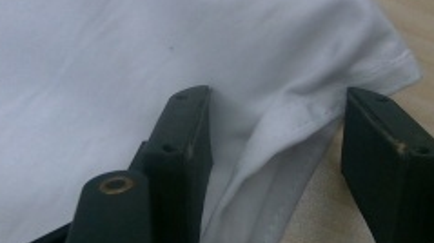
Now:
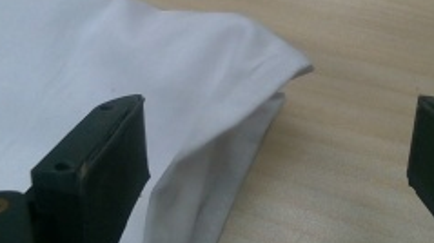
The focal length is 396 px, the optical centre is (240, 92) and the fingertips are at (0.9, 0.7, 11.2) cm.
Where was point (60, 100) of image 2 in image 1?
[102, 48]
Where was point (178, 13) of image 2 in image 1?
out of view
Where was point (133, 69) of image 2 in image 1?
[203, 28]
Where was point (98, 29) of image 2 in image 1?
out of view
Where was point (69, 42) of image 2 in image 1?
out of view
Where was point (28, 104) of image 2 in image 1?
[57, 46]
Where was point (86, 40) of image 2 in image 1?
out of view
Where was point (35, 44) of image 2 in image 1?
out of view
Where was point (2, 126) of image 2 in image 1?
[22, 70]
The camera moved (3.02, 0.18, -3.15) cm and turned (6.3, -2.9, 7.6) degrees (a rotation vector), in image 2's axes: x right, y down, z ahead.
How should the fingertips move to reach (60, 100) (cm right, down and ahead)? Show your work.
Match in image 1: (102, 48)
Lens distortion: small
With the camera's turn undone = (102, 48) rotated by (-6.3, 2.9, -7.6) degrees = (123, 109)
Parallax in x = 123 − 60 = 63 px
Pixels from centre = 123 − 240 = -117 px
Depth = (focal length × move right − pixels from centre × move ahead) / parallax = (396 × 3.02 − (-117) × (-3.15)) / 63 = (1195.92 − 368.55) / 63 = 827.37 / 63 = 13.1 cm
Right of the camera = (x − centre x) × depth / focal length = (60 − 240) × 13.1 / 396 = -6.0 cm
Down from the camera = (y − centre y) × depth / focal length = (100 − 92) × 13.1 / 396 = 0.3 cm
Offset = (right, down, depth) − fingertips = (-6.0, 0.3, 13.1) − (0.9, 0.7, 11.2) = (-6.9, -0.4, 1.9) cm
Is that point where the fingertips would close? no
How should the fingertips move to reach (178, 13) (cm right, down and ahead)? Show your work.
Match in image 1: out of view, so can't triangulate
Depth by eye ≈ 14.4 cm
Right of the camera = (x − centre x) × depth / focal length = (178 − 240) × 14.4 / 396 = -2.3 cm
Down from the camera = (y − centre y) × depth / focal length = (13 − 92) × 14.4 / 396 = -2.9 cm
Offset = (right, down, depth) − fingertips = (-2.3, -2.9, 14.4) − (0.9, 0.7, 11.2) = (-3.2, -3.6, 3.2) cm
Is that point where the fingertips would close? no
